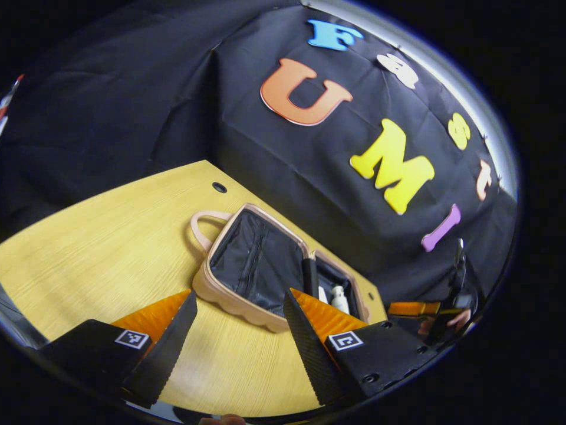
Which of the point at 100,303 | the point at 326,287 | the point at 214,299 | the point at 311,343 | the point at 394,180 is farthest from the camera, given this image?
the point at 394,180

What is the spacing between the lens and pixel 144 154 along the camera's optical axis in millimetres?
520

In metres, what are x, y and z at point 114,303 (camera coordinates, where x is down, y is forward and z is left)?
(0.120, 0.120, 0.180)

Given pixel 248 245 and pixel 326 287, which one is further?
pixel 326 287

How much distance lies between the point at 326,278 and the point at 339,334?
19.63 inches

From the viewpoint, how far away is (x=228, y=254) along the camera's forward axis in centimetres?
27.1

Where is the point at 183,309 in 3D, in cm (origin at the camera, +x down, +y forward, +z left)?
(7.3, 9.5, 6.2)

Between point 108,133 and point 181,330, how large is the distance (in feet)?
2.10

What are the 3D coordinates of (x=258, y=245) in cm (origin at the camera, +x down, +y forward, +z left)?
(7.3, 35.0, 4.6)

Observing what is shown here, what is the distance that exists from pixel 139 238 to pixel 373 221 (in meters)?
0.75

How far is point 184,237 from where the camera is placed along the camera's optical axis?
0.940 ft

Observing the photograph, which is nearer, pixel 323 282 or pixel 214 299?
pixel 214 299

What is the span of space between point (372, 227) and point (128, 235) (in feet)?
2.56

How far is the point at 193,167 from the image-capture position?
51.4 cm

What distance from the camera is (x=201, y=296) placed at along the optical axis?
21.5 centimetres

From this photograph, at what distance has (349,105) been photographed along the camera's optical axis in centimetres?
53.1

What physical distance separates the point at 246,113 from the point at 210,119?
13.8 cm

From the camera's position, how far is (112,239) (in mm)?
175

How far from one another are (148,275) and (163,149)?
59.3cm

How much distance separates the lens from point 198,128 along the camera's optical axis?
1.882 feet

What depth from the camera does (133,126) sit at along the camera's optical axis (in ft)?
1.31

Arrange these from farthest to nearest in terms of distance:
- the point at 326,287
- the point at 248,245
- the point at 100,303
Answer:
the point at 326,287
the point at 248,245
the point at 100,303

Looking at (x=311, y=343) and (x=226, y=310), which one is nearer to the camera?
(x=311, y=343)
